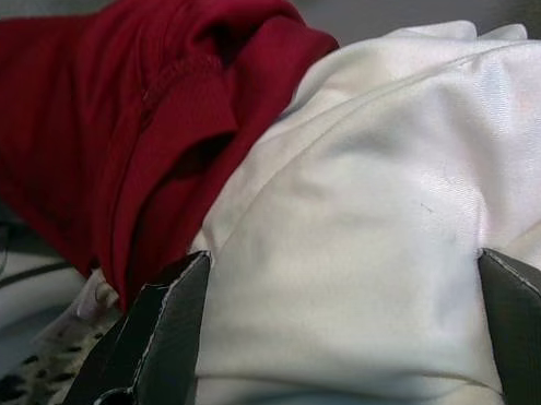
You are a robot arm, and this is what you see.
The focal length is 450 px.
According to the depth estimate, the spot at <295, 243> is 3.8in from the camera.
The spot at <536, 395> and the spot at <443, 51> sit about 3.4in from each other.
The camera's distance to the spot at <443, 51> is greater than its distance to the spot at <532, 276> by 1.2in.
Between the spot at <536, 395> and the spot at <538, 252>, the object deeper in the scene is the spot at <538, 252>.
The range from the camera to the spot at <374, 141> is 4.0in.
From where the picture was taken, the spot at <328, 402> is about 3.4in away.
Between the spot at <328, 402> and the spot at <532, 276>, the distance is 1.9in.
